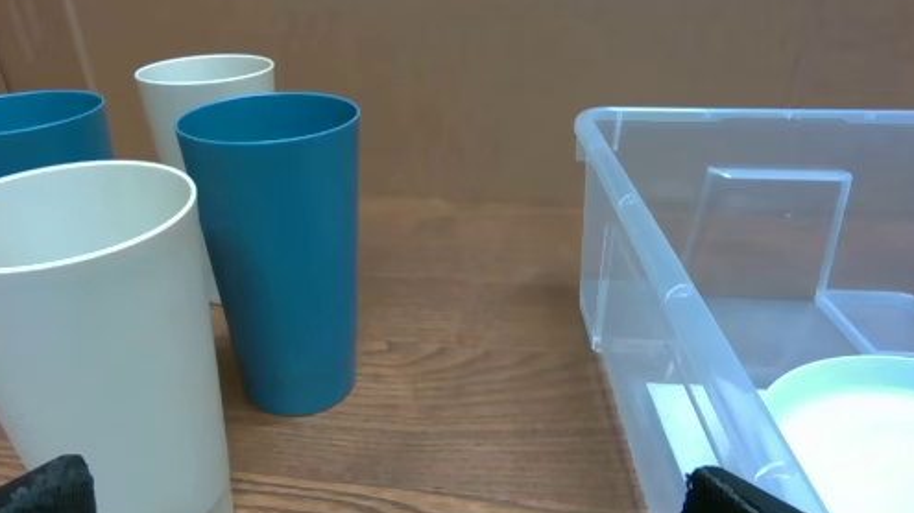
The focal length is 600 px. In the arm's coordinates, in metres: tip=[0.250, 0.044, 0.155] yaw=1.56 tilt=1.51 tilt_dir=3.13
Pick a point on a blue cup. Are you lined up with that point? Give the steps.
Blue cup: pixel (270, 143)
Going straight down, the gripper lands: below the image
Gap right in the image ≈ -0.053 m
Gap up in the image ≈ 0.183 m
Image right, in the arm's axes = (cos(yaw), sin(yaw)) = (cos(1.56), sin(1.56)) = (0.011, 1.000)
Image up, in the arm's axes = (-sin(yaw), cos(yaw)) = (-1.000, 0.011)
Move = gap right × image right + gap up × image up = -0.053 × (0.011, 1.000) + 0.183 × (-1.000, 0.011) = (-0.184, -0.051) m
Target = tip + move = (0.250, 0.044) + (-0.184, -0.051) = (0.066, -0.007) m
Length of the move = √((-0.184)² + (-0.051)²) = 0.191 m
Lined up (within 0.02 m)? 0.191 ≥ 0.02, so no
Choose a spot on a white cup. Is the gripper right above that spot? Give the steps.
White cup: pixel (41, 272)
Going straight down, the gripper lands: below the image
Gap right in the image ≈ -0.099 m
Gap up in the image ≈ 0.080 m
Image right, in the arm's axes = (cos(yaw), sin(yaw)) = (cos(1.56), sin(1.56)) = (0.011, 1.000)
Image up, in the arm's axes = (-sin(yaw), cos(yaw)) = (-1.000, 0.011)
Move = gap right × image right + gap up × image up = -0.099 × (0.011, 1.000) + 0.080 × (-1.000, 0.011) = (-0.081, -0.098) m
Target = tip + move = (0.250, 0.044) + (-0.081, -0.098) = (0.169, -0.054) m
Length of the move = √((-0.081)² + (-0.098)²) = 0.127 m
Lined up (within 0.02 m)? 0.127 ≥ 0.02, so no
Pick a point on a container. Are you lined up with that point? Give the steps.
Container: pixel (783, 251)
Going straight down, the gripper lands: below the image
Gap right in the image ≈ 0.271 m
Gap up in the image ≈ 0.306 m
Image right, in the arm's axes = (cos(yaw), sin(yaw)) = (cos(1.56), sin(1.56)) = (0.011, 1.000)
Image up, in the arm's axes = (-sin(yaw), cos(yaw)) = (-1.000, 0.011)
Move = gap right × image right + gap up × image up = 0.271 × (0.011, 1.000) + 0.306 × (-1.000, 0.011) = (-0.303, 0.274) m
Target = tip + move = (0.250, 0.044) + (-0.303, 0.274) = (-0.053, 0.318) m
Length of the move = √((-0.303)² + 0.274²) = 0.409 m
Lined up (within 0.02 m)? 0.409 ≥ 0.02, so no
